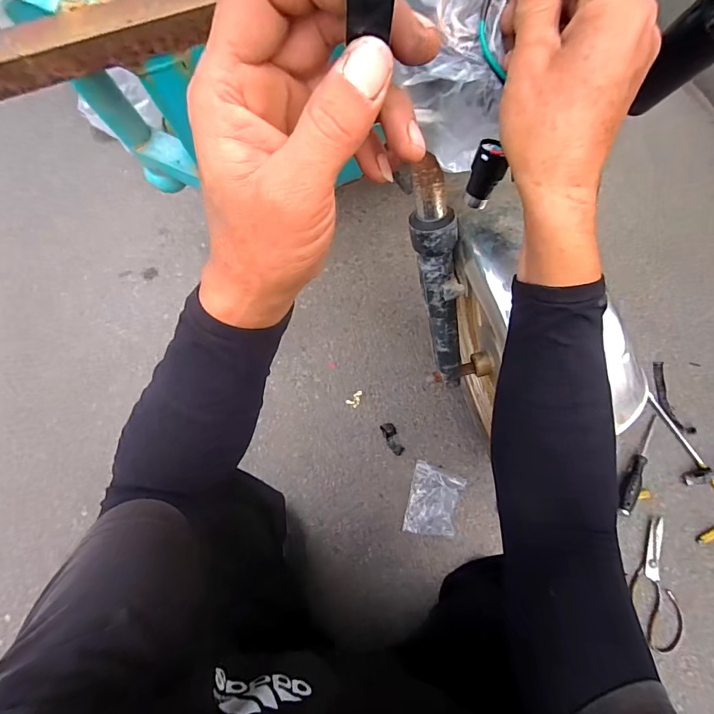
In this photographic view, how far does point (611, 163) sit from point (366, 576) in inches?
40.43

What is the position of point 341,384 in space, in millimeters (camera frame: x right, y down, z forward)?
(-25, 56, 856)

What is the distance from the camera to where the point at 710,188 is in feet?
2.90

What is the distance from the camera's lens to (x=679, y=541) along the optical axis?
68.9cm

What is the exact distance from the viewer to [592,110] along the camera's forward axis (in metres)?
0.19

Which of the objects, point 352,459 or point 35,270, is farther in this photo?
point 35,270

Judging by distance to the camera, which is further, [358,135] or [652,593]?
[652,593]

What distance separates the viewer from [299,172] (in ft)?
0.49

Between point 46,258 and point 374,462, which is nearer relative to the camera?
point 374,462

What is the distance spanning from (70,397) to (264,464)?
459 millimetres

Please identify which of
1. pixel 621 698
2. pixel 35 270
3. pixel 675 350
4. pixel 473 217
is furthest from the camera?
pixel 35 270

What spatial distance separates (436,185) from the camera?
379 mm

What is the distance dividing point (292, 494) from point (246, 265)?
0.68 metres

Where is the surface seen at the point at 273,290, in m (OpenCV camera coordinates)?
(-0.037, -0.031, 0.191)

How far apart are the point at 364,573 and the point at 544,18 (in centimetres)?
77.1

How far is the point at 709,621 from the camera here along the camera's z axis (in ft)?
2.13

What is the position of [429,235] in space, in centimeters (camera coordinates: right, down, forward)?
(7.7, -12.5, 40.7)

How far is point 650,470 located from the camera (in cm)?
73.2

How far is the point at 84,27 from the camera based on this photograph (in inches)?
12.77

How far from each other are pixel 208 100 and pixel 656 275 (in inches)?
39.93

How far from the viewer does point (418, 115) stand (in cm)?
29.3

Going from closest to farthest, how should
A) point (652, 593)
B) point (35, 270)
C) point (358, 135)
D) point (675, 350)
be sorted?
1. point (358, 135)
2. point (652, 593)
3. point (675, 350)
4. point (35, 270)

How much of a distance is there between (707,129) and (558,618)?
4.048 ft
